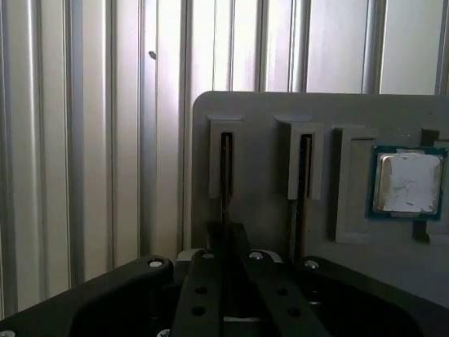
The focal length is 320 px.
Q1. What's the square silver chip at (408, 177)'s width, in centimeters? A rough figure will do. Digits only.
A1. 3

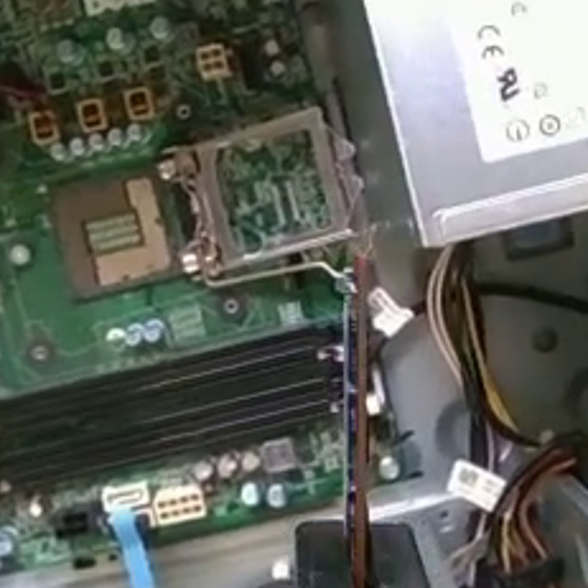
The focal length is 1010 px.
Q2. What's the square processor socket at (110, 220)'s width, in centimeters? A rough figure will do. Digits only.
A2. 4

